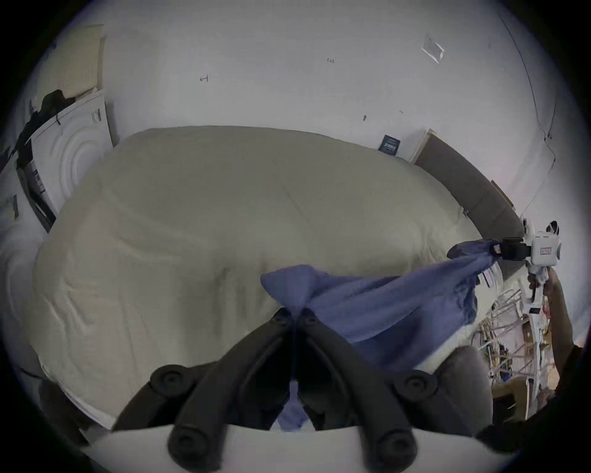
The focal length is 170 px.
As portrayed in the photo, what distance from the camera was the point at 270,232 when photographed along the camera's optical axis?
1.159 feet

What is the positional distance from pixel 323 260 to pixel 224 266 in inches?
7.39

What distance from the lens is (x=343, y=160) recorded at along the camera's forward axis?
718 mm

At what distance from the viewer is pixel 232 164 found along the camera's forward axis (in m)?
0.494

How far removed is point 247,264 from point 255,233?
0.072 meters

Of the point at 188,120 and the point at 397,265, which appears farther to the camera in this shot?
the point at 188,120

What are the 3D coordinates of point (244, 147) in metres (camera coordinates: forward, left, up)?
(0.597, 0.197, 0.345)

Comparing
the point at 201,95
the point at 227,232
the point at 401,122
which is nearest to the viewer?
the point at 227,232

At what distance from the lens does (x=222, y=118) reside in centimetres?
78.8

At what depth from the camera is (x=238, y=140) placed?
0.636 meters

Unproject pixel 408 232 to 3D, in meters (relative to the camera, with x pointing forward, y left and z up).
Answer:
(0.481, -0.359, 0.013)

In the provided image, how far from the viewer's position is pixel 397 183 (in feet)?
2.347

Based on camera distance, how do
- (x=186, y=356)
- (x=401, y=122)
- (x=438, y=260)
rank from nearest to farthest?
(x=186, y=356)
(x=438, y=260)
(x=401, y=122)

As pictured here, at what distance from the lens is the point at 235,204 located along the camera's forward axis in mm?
383

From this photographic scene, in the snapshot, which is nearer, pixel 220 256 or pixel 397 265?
pixel 220 256

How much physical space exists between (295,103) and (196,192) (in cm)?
81.7

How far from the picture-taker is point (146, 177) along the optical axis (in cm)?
37.7

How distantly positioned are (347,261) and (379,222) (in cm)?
20.1

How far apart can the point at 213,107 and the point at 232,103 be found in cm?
10.9

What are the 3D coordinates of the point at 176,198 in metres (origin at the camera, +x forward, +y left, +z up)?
(0.352, 0.286, 0.092)

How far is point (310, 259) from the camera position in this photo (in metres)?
0.335

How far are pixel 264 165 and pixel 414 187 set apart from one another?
76.8cm
